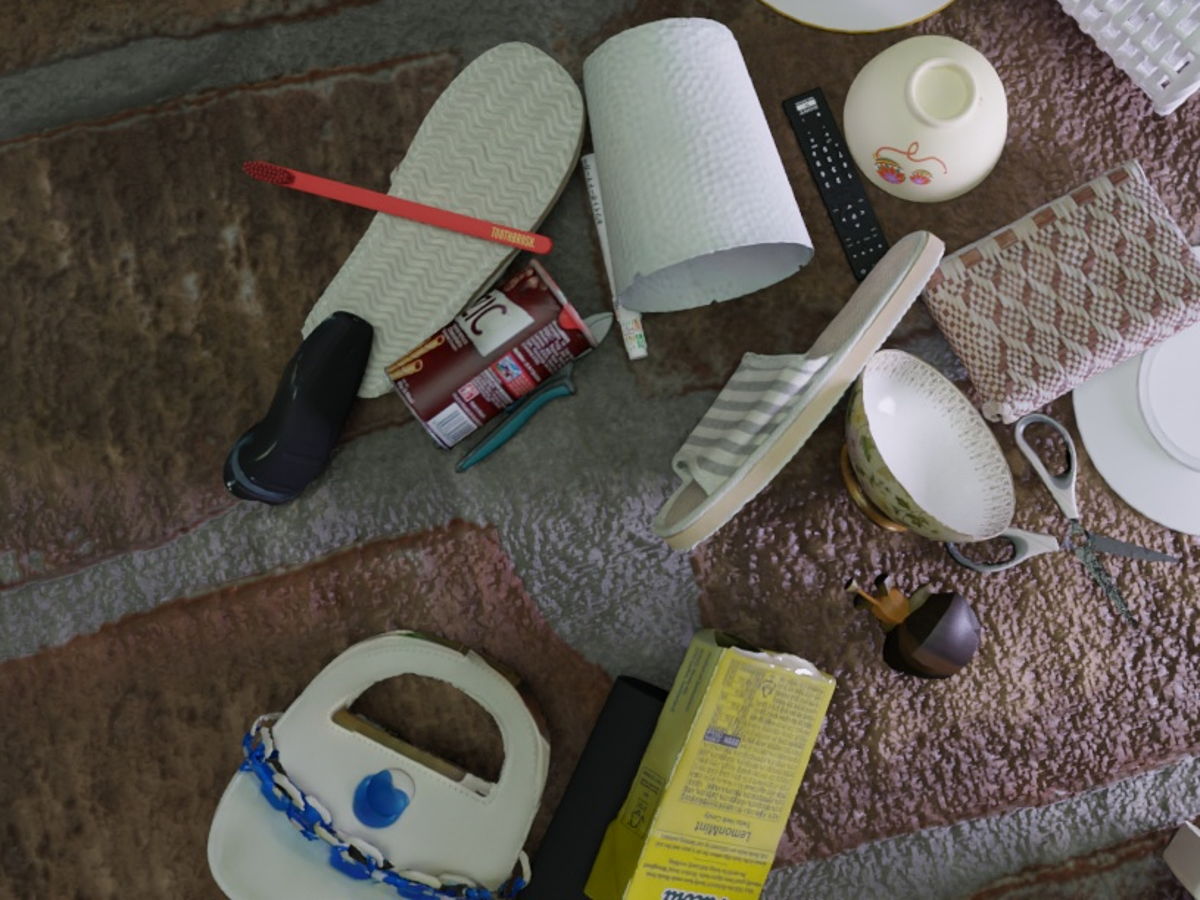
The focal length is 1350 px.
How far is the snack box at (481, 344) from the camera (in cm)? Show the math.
Opposite edges: (413, 415), (567, 299)
Physical size across the view ≈ 12.6 cm
Apparent size = √((567 − 413)² + (415 − 299)²) = 193 px
Distance = focal length × physical size ÷ apparent size = 1350 × 12.6 ÷ 193 = 88.1 cm
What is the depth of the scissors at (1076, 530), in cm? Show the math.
Opposite edges: (1020, 418), (1135, 626)
Physical size across the view ≈ 16.5 cm
Apparent size = √((1135 − 1020)² + (626 − 418)²) = 238 px
Distance = focal length × physical size ÷ apparent size = 1350 × 16.5 ÷ 238 = 93.6 cm
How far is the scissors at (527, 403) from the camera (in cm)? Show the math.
Opposite edges: (607, 313), (464, 472)
Physical size across the view ≈ 14.7 cm
Apparent size = √((607 − 464)² + (472 − 313)²) = 214 px
Distance = focal length × physical size ÷ apparent size = 1350 × 14.7 ÷ 214 = 92.7 cm
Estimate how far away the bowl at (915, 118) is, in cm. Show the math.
Opposite edges: (925, 35), (925, 203)
Physical size across the view ≈ 11.6 cm
Apparent size = 203 − 35 = 168 px
Distance = focal length × physical size ÷ apparent size = 1350 × 11.6 ÷ 168 = 93.2 cm
